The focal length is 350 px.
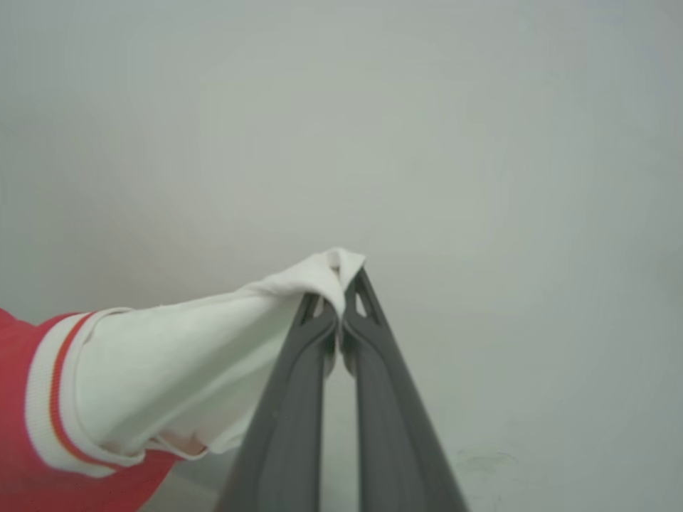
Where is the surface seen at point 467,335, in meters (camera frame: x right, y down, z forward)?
(0.147, 0.093, 0.414)

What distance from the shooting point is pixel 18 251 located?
0.45 meters

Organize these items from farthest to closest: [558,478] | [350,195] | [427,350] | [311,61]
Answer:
[558,478] → [427,350] → [350,195] → [311,61]

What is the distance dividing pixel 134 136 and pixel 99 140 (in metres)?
0.04

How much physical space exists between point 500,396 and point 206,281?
1.307ft

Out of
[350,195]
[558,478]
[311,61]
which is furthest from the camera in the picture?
[558,478]

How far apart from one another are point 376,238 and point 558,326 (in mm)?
227

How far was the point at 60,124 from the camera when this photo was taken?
1.237 ft

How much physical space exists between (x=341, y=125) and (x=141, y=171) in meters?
0.23

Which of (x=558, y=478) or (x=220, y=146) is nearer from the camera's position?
(x=220, y=146)

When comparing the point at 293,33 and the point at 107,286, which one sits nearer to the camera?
the point at 293,33

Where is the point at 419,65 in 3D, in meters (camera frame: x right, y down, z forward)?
(0.070, -0.173, 0.312)

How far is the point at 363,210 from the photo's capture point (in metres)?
0.37

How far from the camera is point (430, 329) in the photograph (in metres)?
0.42

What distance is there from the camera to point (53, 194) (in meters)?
0.41

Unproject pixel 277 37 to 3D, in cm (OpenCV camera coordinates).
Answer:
(-6.1, -20.8, 32.5)

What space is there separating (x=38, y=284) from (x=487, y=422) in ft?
2.12

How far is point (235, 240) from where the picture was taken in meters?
0.41

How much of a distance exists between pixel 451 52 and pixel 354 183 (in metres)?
0.14

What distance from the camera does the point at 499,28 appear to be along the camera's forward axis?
0.29 m

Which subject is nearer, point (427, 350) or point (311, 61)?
point (311, 61)

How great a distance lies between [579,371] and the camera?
413 millimetres

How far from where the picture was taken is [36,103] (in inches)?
14.61
